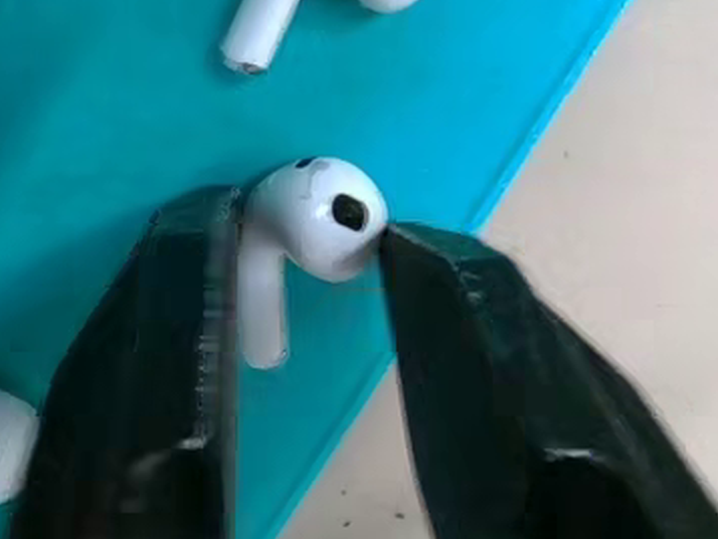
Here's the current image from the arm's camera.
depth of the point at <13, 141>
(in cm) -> 8.8 centimetres.
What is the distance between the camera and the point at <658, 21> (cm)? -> 11.1 centimetres.
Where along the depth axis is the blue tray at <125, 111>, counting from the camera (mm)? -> 91 millimetres.
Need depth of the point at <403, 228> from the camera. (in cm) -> 9.5 centimetres.
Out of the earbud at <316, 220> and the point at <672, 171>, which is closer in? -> The earbud at <316, 220>.
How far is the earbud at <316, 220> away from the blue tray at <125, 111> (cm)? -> 2.6 centimetres.
